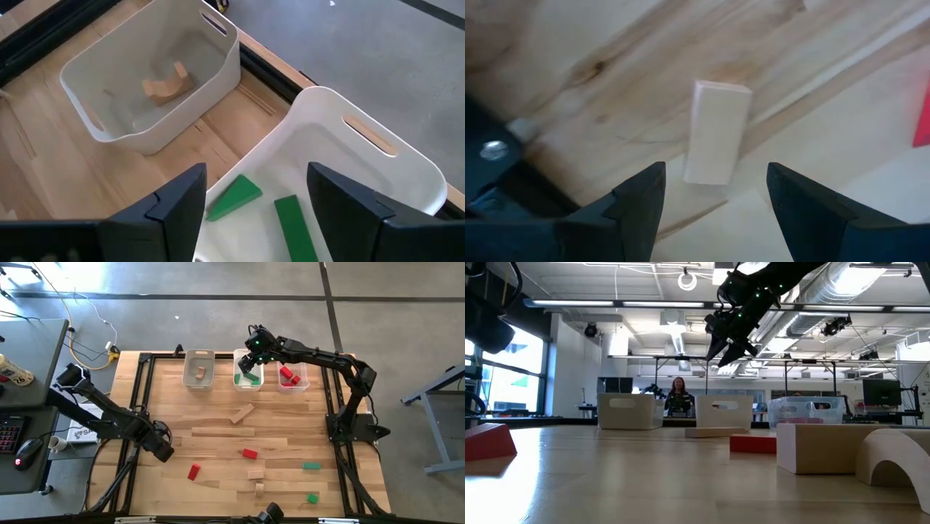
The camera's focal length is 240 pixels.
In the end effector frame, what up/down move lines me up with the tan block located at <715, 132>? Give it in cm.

up: 0.3 centimetres

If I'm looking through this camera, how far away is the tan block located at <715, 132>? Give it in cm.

15.4 centimetres

